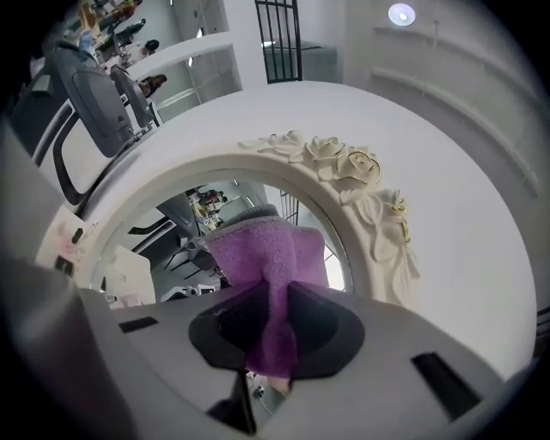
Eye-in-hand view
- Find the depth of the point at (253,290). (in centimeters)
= 8.8
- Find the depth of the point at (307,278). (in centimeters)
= 10.6
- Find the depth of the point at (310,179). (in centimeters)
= 15.2
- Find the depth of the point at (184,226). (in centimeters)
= 83.0
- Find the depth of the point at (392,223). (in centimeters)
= 9.2
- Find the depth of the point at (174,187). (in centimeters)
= 24.5
